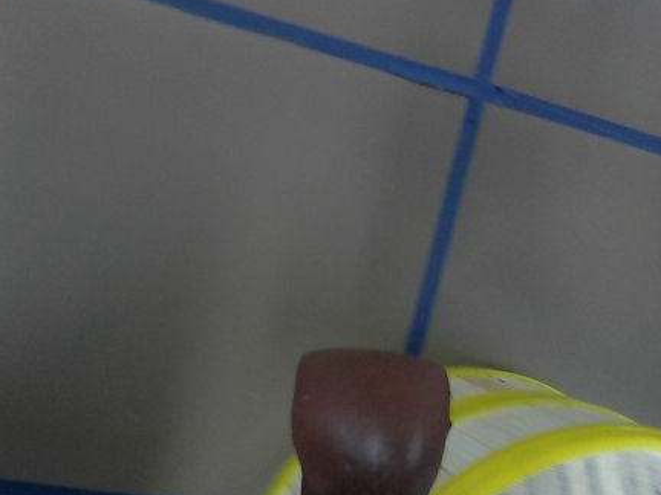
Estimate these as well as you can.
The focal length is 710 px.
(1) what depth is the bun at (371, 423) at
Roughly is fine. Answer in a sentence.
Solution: The bun at (371, 423) appears at a camera distance of 147 mm.
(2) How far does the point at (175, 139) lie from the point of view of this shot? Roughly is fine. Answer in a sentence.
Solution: The range from the camera to the point at (175, 139) is 333 mm.
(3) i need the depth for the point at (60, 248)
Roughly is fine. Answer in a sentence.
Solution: The camera sees the point at (60, 248) at a depth of 319 mm.
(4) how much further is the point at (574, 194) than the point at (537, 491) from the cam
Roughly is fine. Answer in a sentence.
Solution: How much farther the point at (574, 194) is than the point at (537, 491) from the camera: 99 mm.
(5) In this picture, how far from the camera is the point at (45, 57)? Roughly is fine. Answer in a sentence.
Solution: The distance between the camera and the point at (45, 57) comes out to 316 mm.
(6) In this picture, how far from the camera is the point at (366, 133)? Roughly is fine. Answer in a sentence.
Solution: In this image, the depth of the point at (366, 133) is roughly 361 mm.
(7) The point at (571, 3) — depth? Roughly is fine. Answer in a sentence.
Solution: The point at (571, 3) is at a depth of 394 mm.
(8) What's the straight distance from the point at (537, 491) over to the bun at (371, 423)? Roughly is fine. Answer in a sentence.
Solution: Taking depth into account, the point at (537, 491) and the bun at (371, 423) are 182 mm apart.
